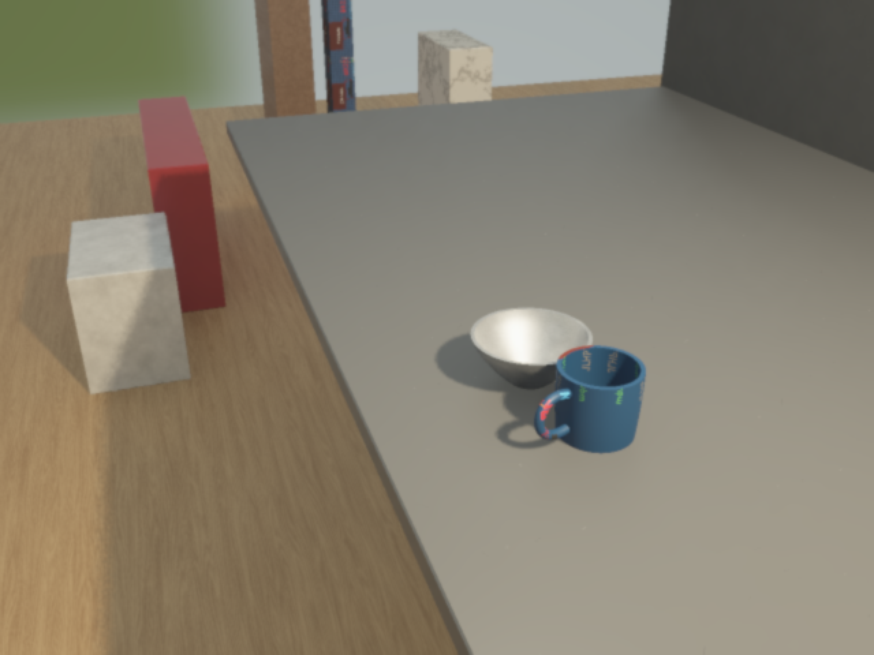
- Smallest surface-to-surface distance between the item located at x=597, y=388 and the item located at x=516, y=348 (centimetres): 0.9
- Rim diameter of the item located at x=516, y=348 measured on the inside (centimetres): 12.5
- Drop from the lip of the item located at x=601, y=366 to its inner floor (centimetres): 7.0
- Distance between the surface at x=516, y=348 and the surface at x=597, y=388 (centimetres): 19.9
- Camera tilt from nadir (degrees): 62
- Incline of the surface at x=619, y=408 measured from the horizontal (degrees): 89
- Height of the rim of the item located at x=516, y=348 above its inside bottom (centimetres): 5.4
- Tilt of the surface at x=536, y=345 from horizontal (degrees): 48
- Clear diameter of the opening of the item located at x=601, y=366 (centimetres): 7.8
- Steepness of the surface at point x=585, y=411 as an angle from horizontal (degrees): 88
